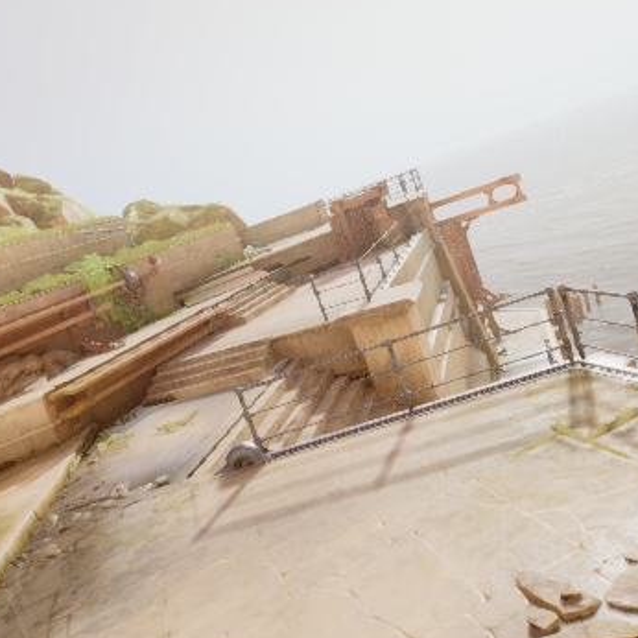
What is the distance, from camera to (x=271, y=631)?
4.72m

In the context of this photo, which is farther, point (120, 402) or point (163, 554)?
point (120, 402)

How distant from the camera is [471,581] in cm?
456

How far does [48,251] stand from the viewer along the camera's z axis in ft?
54.4

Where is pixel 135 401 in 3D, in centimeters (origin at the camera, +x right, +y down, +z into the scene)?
(-421, 182, 1324)

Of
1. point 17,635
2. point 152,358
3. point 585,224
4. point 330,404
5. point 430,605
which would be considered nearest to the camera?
point 430,605

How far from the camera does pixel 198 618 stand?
516 cm

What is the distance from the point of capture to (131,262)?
1708cm

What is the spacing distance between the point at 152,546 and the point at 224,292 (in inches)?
475

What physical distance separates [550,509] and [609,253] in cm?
4285

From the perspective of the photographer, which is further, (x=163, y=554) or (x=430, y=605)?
(x=163, y=554)

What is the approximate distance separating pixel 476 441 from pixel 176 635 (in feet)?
11.4

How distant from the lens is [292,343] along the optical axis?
12646 millimetres

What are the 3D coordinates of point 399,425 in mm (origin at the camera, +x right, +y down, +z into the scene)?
(959, 1293, 7587)

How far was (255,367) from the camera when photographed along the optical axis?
12213mm

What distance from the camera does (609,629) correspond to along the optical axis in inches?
148

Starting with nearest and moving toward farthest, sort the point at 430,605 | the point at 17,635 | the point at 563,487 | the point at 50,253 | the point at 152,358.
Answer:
1. the point at 430,605
2. the point at 563,487
3. the point at 17,635
4. the point at 152,358
5. the point at 50,253

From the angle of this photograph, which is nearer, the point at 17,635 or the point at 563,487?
the point at 563,487

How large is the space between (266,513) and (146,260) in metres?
12.6

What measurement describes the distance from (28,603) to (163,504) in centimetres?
184

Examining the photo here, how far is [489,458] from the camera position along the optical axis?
6.13m

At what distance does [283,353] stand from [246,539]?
267 inches

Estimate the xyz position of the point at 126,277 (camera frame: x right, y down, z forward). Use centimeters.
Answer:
(-563, -123, 1661)
